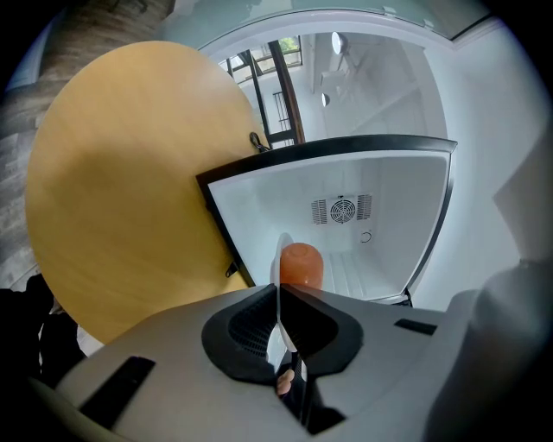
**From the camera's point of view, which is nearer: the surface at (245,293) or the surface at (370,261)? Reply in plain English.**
It looks like the surface at (245,293) is nearer.

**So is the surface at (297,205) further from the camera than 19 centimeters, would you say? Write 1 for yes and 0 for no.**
1

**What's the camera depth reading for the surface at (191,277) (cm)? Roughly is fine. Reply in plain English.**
The depth is 20 centimeters.

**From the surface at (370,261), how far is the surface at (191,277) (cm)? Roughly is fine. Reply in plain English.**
About 52 centimeters apart.

